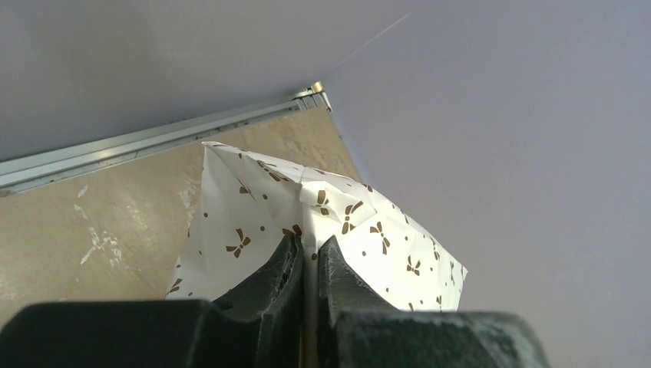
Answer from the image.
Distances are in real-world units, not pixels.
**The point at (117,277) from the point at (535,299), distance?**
59.3cm

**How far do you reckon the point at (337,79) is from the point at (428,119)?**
19.1cm

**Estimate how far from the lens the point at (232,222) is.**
18.6cm

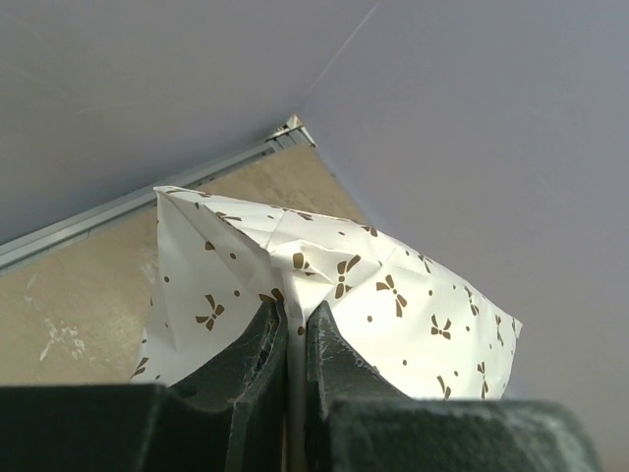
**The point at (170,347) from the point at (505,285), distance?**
51.2cm

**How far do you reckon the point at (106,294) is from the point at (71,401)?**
41.1cm

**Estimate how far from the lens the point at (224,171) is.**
58.1cm

